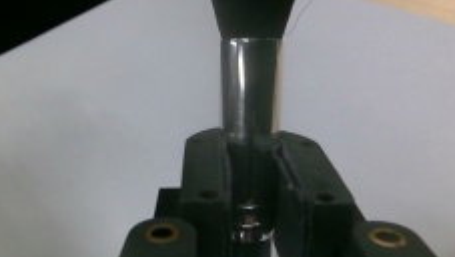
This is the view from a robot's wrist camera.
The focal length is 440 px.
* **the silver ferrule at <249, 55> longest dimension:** 1.9 centimeters
